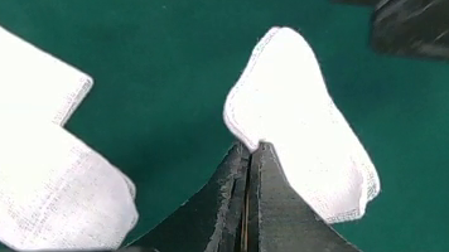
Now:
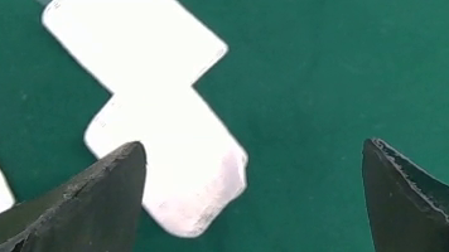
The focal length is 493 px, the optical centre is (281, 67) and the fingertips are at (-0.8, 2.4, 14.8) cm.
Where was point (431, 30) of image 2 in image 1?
[308, 14]
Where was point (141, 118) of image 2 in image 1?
[13, 171]
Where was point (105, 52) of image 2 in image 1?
out of view
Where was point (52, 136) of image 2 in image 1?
out of view
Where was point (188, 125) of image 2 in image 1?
[66, 166]
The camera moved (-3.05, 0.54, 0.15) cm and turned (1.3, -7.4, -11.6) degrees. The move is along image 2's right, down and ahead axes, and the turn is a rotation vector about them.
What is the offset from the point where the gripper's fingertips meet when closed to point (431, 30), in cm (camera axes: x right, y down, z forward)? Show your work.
Match in image 1: (308, 14)
Lens distortion: small
Without the rotation = (308, 14) rotated by (-1.3, 7.4, 11.6) degrees = (381, 38)
Disparity in x = 381 - 431 = -50 px
Pixels from centre = 381 - 281 = 100 px
Depth = (focal length × move right - pixels from centre × move ahead) / disparity = (493 × (-3.05) - 100 × 0.15) / (-50) = (-1503.65 - 15) / (-50) = -1518.65 / (-50) = 30.4 cm
Right of the camera = (x - centre x) × depth / focal length = (431 - 281) × 30.4 / 493 = 9.2 cm
Down from the camera = (y - centre y) × depth / focal length = (30 - 67) × 30.4 / 493 = -2.3 cm
From the fingertips = (right, down, depth) - fingertips = (9.2, -2.3, 30.4) - (-0.8, 2.4, 14.8) = (10.0, -4.7, 15.6) cm
Between the fingers? no
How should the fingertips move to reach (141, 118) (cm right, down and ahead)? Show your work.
Match in image 1: (13, 171)
Lens distortion: small
Without the rotation = (13, 171) rotated by (-1.3, 7.4, 11.6) degrees = (74, 129)
Disparity in x = 74 - 141 = -67 px
Pixels from centre = 74 - 281 = -207 px
Depth = (focal length × move right - pixels from centre × move ahead) / disparity = (493 × (-3.05) - (-207) × 0.15) / (-67) = (-1503.65 - (-31.05)) / (-67) = -1472.6 / (-67) = 22.0 cm
Right of the camera = (x - centre x) × depth / focal length = (141 - 281) × 22.0 / 493 = -6.2 cm
Down from the camera = (y - centre y) × depth / focal length = (118 - 67) × 22.0 / 493 = 2.3 cm
From the fingertips = (right, down, depth) - fingertips = (-6.2, 2.3, 22.0) - (-0.8, 2.4, 14.8) = (-5.4, -0.1, 7.2) cm
Between the fingers? no
